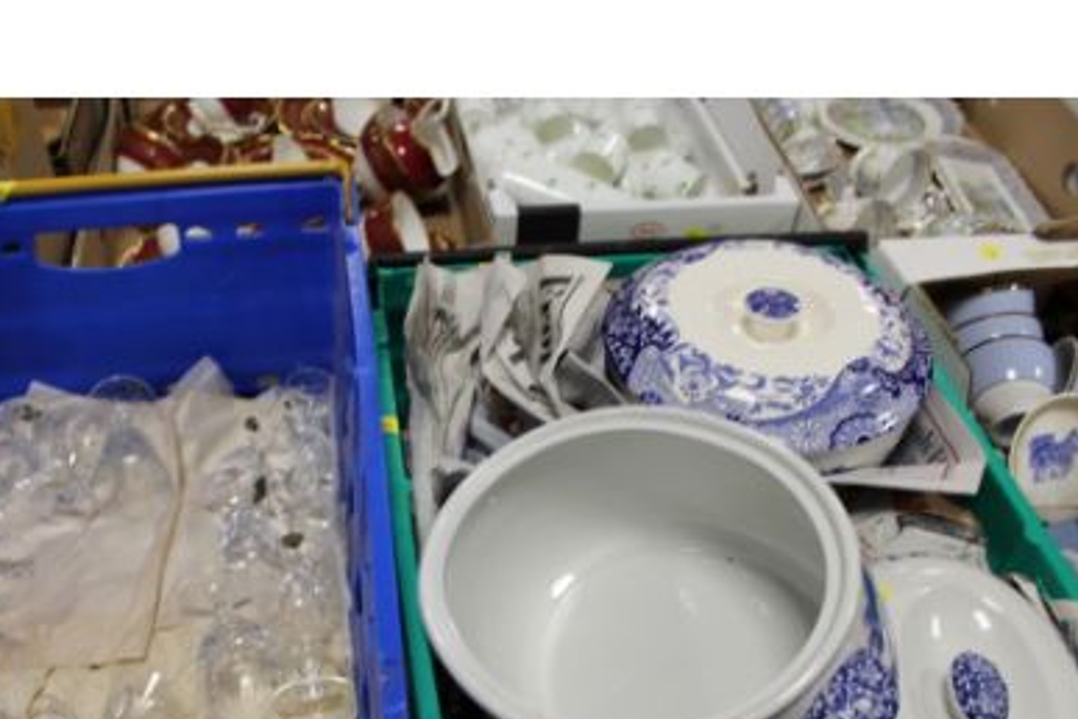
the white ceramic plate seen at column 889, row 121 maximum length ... 0.15 meters
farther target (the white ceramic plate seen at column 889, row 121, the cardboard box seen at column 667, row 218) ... The white ceramic plate
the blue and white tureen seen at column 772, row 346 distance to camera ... 1.03 meters
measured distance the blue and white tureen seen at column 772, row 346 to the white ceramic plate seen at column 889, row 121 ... 0.57 meters
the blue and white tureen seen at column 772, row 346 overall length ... 0.24 meters
